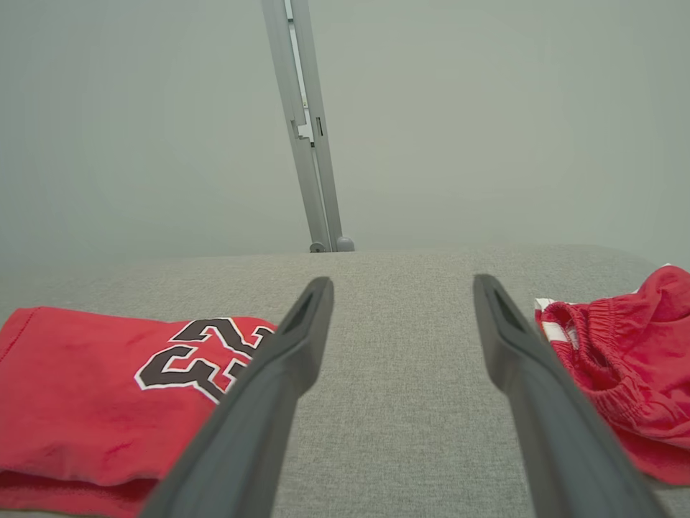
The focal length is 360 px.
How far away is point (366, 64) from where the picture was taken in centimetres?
63.7

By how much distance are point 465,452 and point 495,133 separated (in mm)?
600

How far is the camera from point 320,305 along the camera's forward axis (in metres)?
0.098

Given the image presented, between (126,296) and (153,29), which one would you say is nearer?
(126,296)

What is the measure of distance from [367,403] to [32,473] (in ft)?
0.678

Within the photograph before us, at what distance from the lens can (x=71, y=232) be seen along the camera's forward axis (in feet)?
3.060

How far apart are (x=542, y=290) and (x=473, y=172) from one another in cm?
40.0

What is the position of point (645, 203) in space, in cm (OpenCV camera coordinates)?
(61.2, -11.4, 64.9)

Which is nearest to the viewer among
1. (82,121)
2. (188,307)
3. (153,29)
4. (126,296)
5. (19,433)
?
(19,433)

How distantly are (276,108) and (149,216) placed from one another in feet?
1.333

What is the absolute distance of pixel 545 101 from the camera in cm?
60.2

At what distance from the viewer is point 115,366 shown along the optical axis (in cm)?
26.5

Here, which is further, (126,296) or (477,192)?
(477,192)

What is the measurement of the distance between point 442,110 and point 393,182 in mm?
169

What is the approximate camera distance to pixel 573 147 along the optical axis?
2.064 ft

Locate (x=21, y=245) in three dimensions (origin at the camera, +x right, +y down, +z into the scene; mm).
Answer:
(-827, -34, 984)

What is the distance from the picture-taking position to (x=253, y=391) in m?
0.073

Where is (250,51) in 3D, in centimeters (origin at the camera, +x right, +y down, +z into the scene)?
(-16.8, -37.2, 65.4)

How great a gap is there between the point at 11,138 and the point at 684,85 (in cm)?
136.1

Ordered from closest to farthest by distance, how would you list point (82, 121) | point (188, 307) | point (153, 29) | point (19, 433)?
point (19, 433) < point (188, 307) < point (153, 29) < point (82, 121)

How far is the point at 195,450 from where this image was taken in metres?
0.062

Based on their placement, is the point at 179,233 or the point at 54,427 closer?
the point at 54,427

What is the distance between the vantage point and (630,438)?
0.182 m
